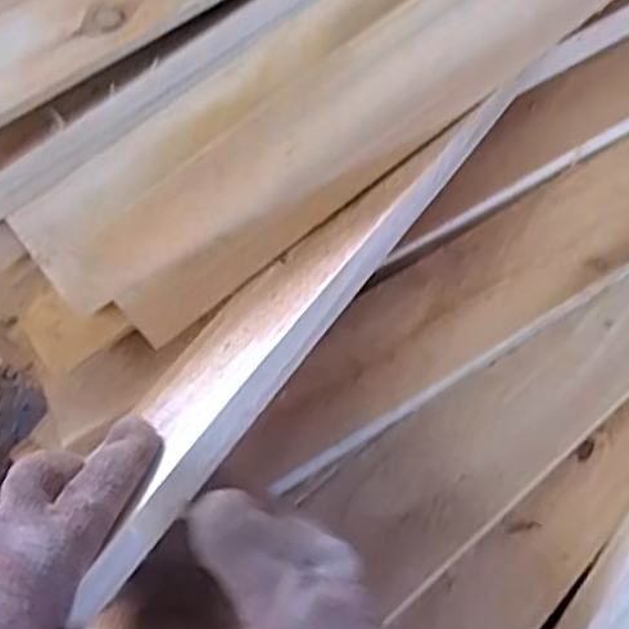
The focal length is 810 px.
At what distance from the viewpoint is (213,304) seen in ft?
1.48

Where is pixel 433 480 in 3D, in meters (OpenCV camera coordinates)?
(0.065, 0.089, 0.470)

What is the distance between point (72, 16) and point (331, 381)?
251mm

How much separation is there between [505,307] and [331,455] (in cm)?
13.5

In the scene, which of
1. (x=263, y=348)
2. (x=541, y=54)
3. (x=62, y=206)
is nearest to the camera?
(x=263, y=348)

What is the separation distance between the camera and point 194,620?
0.40 meters

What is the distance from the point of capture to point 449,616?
1.525 ft

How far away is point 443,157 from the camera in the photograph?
45.0cm

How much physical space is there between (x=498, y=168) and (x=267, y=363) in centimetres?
23.7

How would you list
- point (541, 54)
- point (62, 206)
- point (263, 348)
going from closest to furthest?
1. point (263, 348)
2. point (62, 206)
3. point (541, 54)

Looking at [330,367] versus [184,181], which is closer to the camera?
[184,181]

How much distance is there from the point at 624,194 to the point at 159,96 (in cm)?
29.7

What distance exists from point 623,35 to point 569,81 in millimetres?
45

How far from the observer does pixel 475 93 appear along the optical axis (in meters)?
0.47

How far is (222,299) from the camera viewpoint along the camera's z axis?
0.45m

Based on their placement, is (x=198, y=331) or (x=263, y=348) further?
(x=198, y=331)

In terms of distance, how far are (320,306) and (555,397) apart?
0.544 ft

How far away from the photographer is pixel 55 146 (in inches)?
16.82

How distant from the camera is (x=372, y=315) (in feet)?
1.62

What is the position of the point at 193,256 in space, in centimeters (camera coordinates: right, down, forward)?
(-6.7, -3.3, 44.0)

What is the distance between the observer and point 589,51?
526 mm

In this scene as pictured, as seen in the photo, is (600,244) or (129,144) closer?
(129,144)

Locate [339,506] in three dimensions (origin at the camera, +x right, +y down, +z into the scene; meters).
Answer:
(0.013, 0.103, 0.464)
